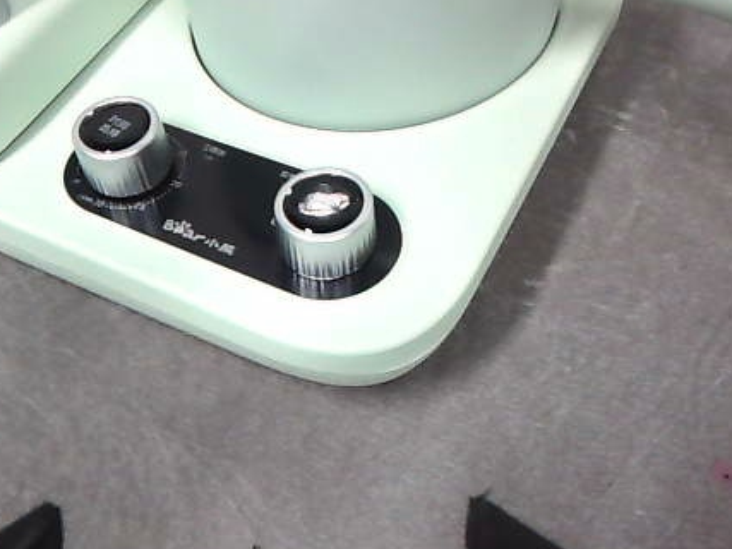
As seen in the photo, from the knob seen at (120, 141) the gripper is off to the right.
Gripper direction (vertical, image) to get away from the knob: down.
